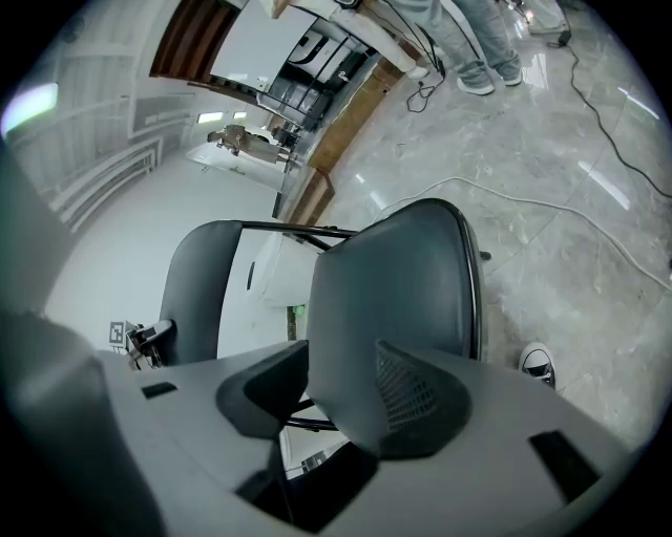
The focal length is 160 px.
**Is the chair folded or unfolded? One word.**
Unfolded

**Tell me how far it is between the seat located at <390, 295> and the surface at <324, 170>. Use centimeters.**
Estimated: 193.7 cm.

**distance camera the seat located at <390, 295>
Use centimeters.**
Roughly 21.4 cm from the viewpoint.

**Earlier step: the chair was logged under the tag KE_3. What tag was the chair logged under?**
The chair was logged under the tag KE_3.

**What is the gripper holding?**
The gripper doesn't appear to be holding anything.

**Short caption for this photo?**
Black chair on a shiny tiled floor

